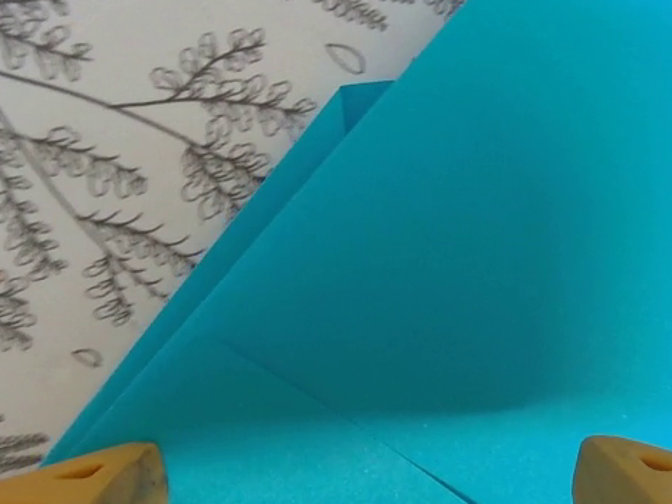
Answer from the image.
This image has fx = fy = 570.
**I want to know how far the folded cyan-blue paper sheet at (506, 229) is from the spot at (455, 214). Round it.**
1 centimeter

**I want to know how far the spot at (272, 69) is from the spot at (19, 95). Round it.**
4 centimeters

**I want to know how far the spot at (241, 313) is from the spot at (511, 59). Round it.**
6 centimeters

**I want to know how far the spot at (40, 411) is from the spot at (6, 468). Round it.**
1 centimeter

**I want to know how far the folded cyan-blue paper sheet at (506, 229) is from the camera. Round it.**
10 centimeters

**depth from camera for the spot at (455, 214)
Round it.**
10 centimeters

